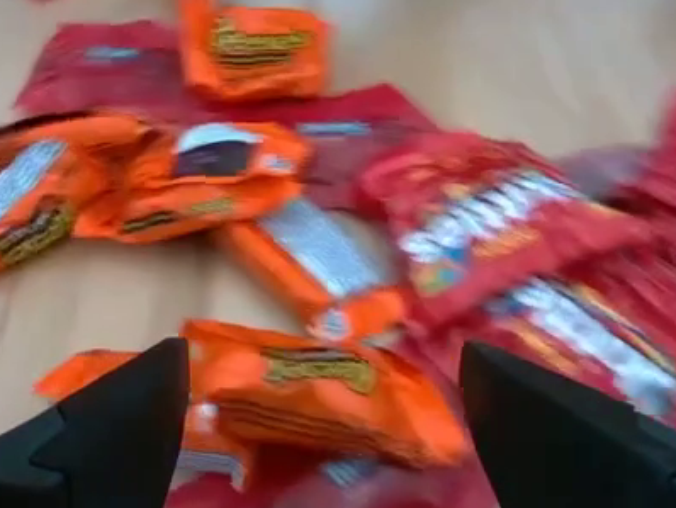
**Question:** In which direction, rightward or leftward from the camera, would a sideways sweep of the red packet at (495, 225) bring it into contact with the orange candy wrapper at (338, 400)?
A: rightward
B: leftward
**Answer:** B

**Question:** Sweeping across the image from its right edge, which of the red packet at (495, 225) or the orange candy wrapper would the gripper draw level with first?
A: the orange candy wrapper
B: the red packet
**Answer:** B

